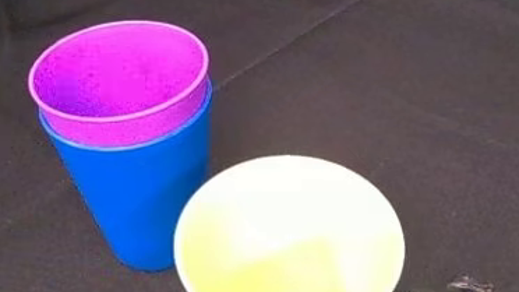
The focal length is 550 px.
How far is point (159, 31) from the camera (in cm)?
22.1
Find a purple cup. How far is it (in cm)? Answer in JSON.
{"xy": [119, 83], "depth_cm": 23.1}
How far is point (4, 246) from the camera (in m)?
0.26
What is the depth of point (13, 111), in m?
0.33
